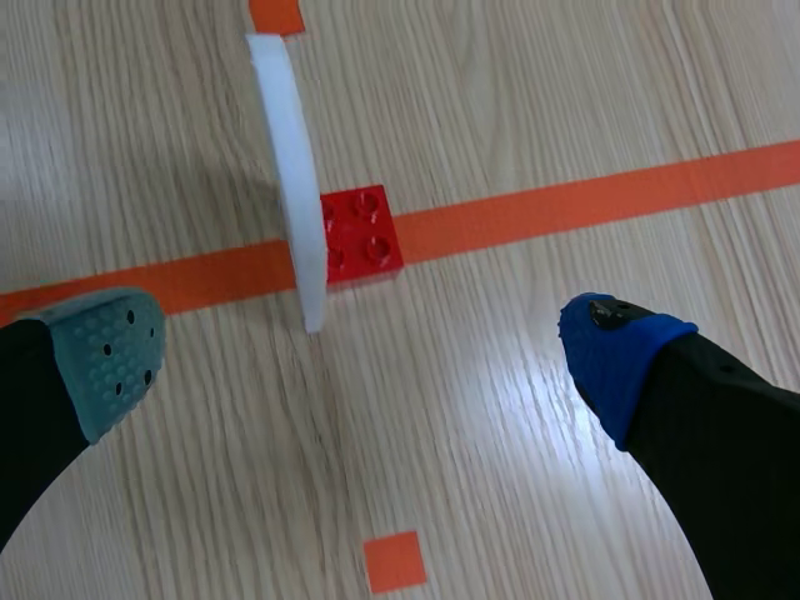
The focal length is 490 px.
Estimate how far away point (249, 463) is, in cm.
17.5
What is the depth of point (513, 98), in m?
0.206
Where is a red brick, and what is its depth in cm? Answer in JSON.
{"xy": [364, 236], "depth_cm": 17.0}
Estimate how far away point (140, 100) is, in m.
0.186
